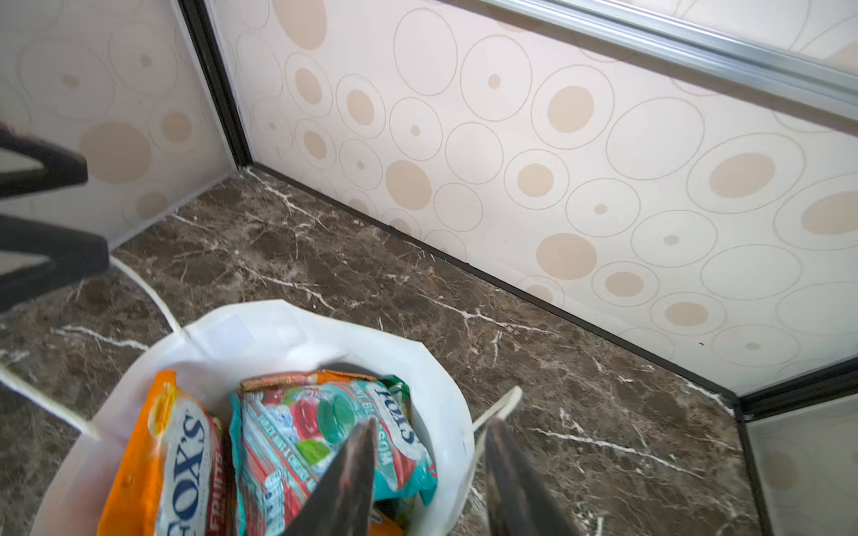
The gripper needs to line up with the orange packet seen at (157, 454); what side-to-side move does that take?
A: left: 168 millimeters B: right: 168 millimeters
Answer: A: left: 168 millimeters
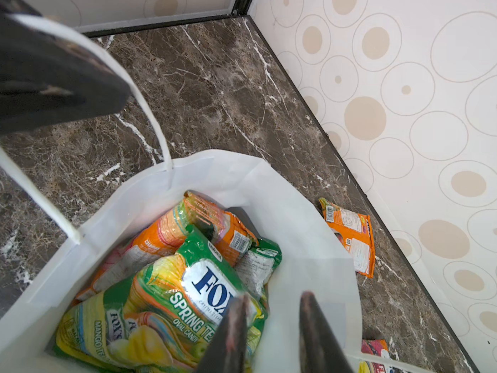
The gripper needs to line up with the green packet seen at (168, 292); what side-to-side move does that take?
A: right: 90 millimeters B: left: 90 millimeters
Answer: B: left: 90 millimeters
